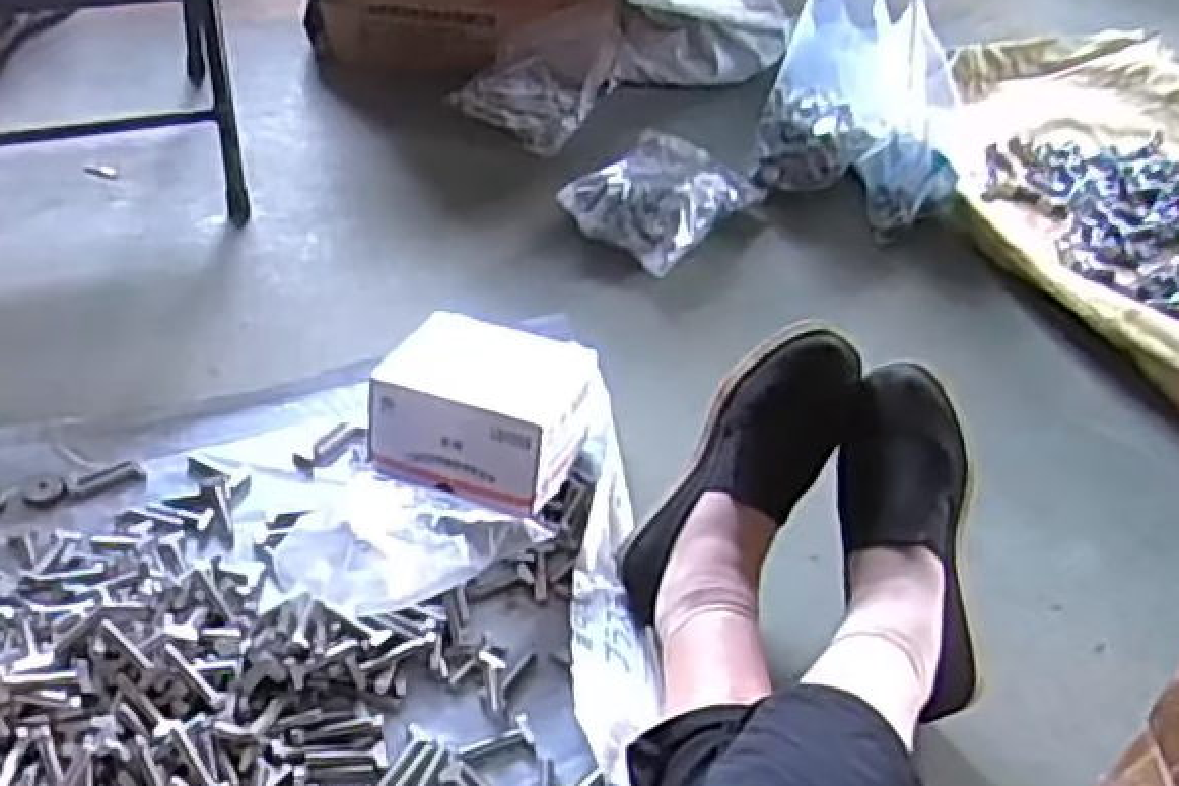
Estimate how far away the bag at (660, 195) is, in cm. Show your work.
Edge pixels: (592, 240), (706, 150)
Physical size: about 15.1 cm
Size in pixels = sqrt((706 - 592)^2 + (240 - 150)^2) = 145 px
Focal length: about 1170 px
Distance = focal length * physical size / size in pixels = 1170 * 15.1 / 145 = 121.8 cm
